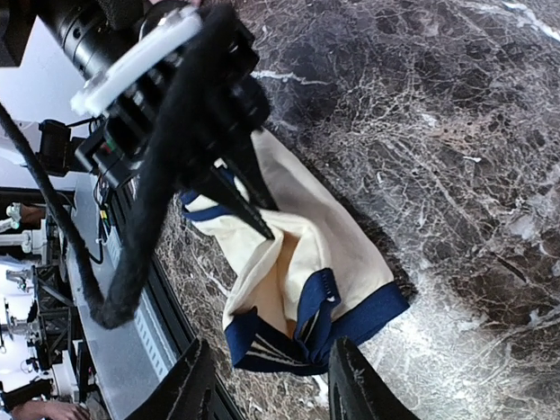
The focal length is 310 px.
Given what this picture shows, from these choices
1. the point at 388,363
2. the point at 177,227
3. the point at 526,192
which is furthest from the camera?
the point at 177,227

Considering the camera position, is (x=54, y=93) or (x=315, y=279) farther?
(x=54, y=93)

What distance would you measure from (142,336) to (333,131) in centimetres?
34.5

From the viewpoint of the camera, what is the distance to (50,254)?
1.10m

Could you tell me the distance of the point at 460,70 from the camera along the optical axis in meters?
0.12

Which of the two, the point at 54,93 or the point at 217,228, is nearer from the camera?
the point at 217,228

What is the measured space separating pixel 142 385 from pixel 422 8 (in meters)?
0.51

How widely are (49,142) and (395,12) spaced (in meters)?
0.49

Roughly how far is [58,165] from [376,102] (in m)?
0.48

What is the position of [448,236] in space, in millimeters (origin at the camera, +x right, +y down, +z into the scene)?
(79, 13, 130)

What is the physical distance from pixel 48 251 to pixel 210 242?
1.27 meters

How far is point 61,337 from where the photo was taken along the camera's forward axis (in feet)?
7.97

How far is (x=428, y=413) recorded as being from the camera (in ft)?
0.41

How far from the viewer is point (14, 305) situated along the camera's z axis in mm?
2273

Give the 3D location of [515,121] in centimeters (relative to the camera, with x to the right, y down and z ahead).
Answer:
(10.7, -3.9, 10.7)

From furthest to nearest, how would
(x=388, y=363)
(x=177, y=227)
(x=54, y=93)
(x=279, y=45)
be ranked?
(x=54, y=93), (x=177, y=227), (x=279, y=45), (x=388, y=363)

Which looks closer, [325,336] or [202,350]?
[202,350]

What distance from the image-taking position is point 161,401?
57 mm

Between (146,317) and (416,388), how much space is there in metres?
0.32

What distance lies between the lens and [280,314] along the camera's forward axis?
0.16 metres

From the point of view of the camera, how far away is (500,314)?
10.9cm

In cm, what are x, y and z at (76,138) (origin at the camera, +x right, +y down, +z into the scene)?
(-34.9, -12.3, 44.2)

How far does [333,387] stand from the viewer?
7.7 centimetres
